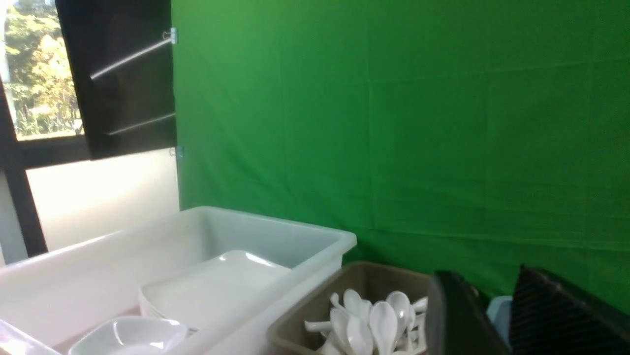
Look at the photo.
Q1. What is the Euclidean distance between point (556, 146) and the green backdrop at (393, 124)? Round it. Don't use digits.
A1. Twenty-five centimetres.

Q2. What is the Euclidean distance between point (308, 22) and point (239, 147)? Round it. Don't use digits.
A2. Twenty-nine centimetres.

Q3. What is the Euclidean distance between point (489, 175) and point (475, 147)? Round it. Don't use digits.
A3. Five centimetres.

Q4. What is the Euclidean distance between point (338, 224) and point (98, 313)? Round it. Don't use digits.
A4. Forty-five centimetres.

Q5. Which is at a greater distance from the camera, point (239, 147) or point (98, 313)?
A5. Point (239, 147).

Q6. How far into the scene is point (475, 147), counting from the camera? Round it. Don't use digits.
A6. Seventy-one centimetres.

